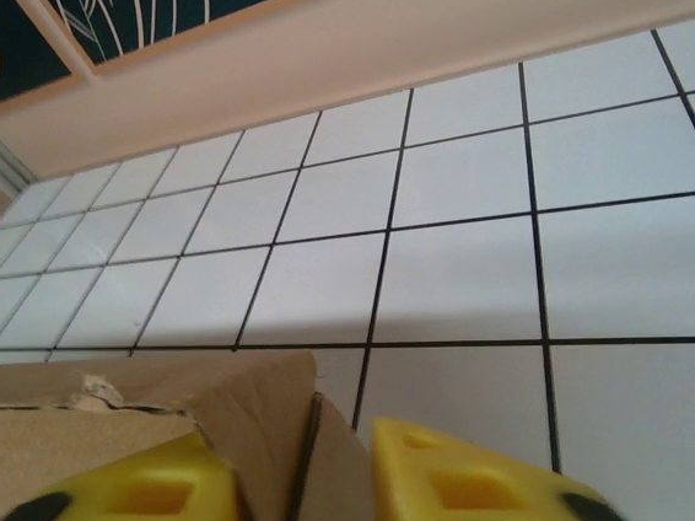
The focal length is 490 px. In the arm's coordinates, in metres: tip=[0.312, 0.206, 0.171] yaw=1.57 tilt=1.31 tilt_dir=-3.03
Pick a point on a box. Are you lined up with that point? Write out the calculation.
Box: at (298, 479)
Spot straight below the gripper: (313, 446)
Error right in the picture ≈ -0.004 m
Error up in the picture ≈ -0.005 m
Picture right, in the arm's axes = (cos(yaw), sin(yaw)) = (cos(1.57), sin(1.57)) = (0.001, 1.000)
Picture up, in the arm's axes = (-sin(yaw), cos(yaw)) = (-1.000, 0.001)
Move = error right × picture right + error up × picture up = -0.004 × (0.001, 1.000) + (-0.005) × (-1.000, 0.001) = (0.005, -0.004) m
Target = tip + move = (0.312, 0.206) + (0.005, -0.004) = (0.317, 0.202) m
Distance to move = √(0.005² + (-0.004)²) = 0.006 m
Lined up (within 0.02 m)? 0.006 < 0.02, so yes
